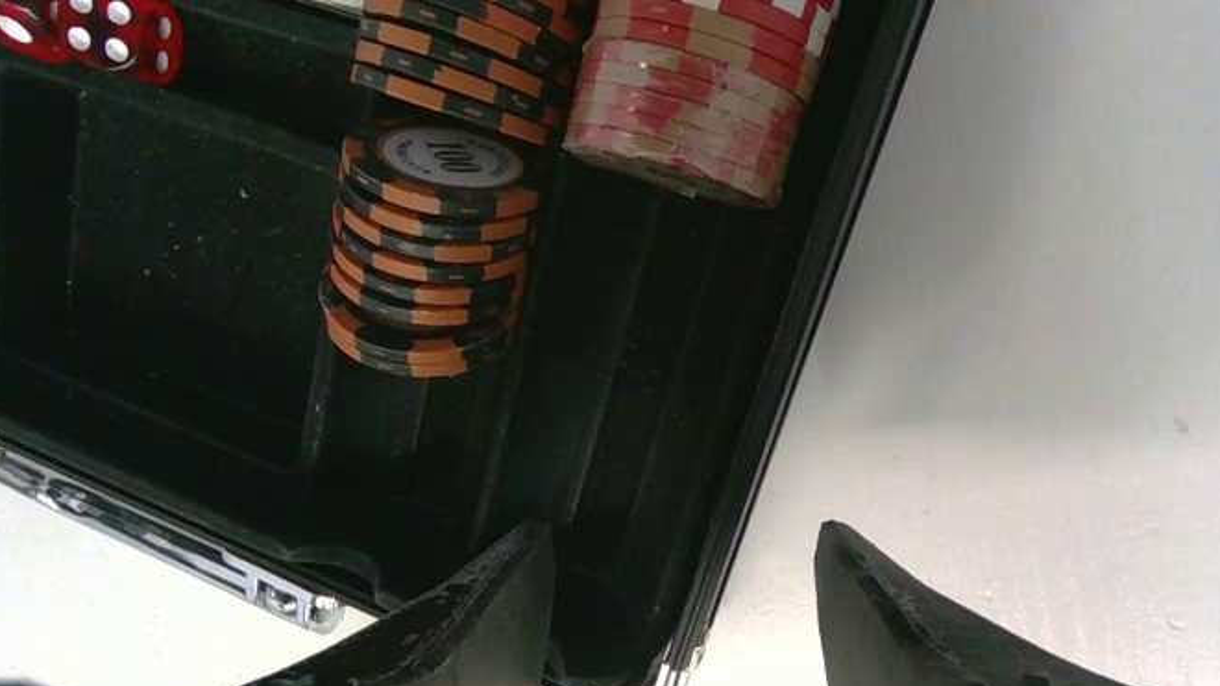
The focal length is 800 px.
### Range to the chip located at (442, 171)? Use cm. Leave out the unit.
14.6

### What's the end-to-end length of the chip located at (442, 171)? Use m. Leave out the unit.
0.033

